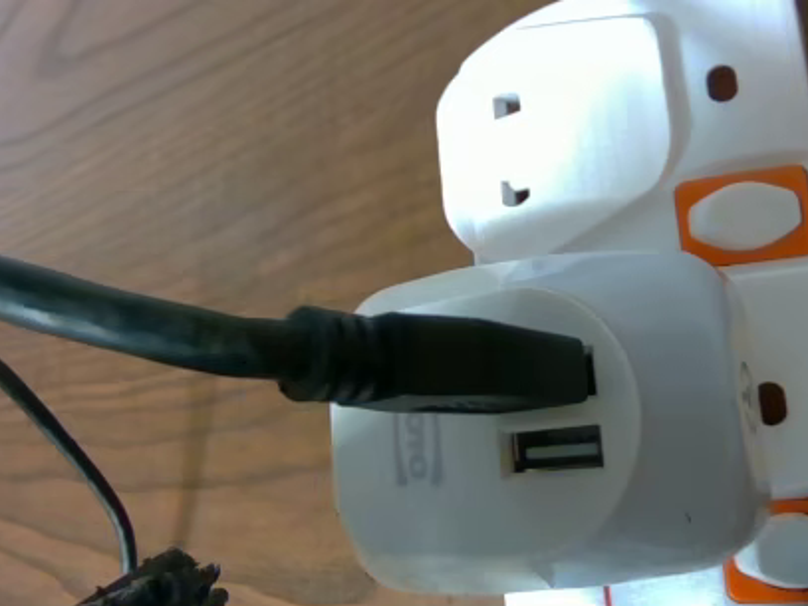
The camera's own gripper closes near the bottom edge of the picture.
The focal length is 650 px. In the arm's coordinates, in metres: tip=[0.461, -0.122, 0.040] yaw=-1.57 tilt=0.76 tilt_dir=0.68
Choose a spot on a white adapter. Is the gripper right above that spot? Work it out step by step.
White adapter: pixel (594, 493)
Where the gripper would land: (492, 591)
Gap right in the image ≈ 0.019 m
Gap up in the image ≈ 0.016 m
Image right, in the arm's axes = (cos(yaw), sin(yaw)) = (cos(-1.57), sin(-1.57)) = (0.001, -1.000)
Image up, in the arm's axes = (-sin(yaw), cos(yaw)) = (1.000, 0.001)
Move = gap right × image right + gap up × image up = 0.019 × (0.001, -1.000) + 0.016 × (1.000, 0.001) = (0.016, -0.019) m
New position = tip + move = (0.461, -0.122) + (0.016, -0.019) = (0.477, -0.141) m
Length of the move = √(0.016² + (-0.019)²) = 0.025 m
Lined up (within 0.02 m)? 0.025 ≥ 0.02, so no
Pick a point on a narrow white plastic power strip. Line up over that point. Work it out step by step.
Narrow white plastic power strip: pixel (630, 122)
Where the gripper would land: (492, 591)
Gap right in the image ≈ 0.017 m
Gap up in the image ≈ 0.077 m
Image right, in the arm's axes = (cos(yaw), sin(yaw)) = (cos(-1.57), sin(-1.57)) = (0.001, -1.000)
Image up, in the arm's axes = (-sin(yaw), cos(yaw)) = (1.000, 0.001)
Move = gap right × image right + gap up × image up = 0.017 × (0.001, -1.000) + 0.077 × (1.000, 0.001) = (0.077, -0.017) m
New position = tip + move = (0.461, -0.122) + (0.077, -0.017) = (0.538, -0.139) m
Length of the move = √(0.077² + (-0.017)²) = 0.079 m
Lined up before the move (within 0.02 m)? 0.079 ≥ 0.02, so no
